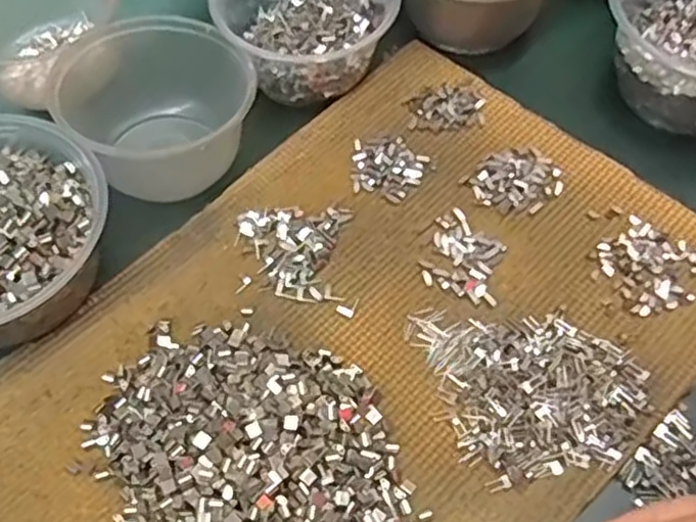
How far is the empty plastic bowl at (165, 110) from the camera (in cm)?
42.8
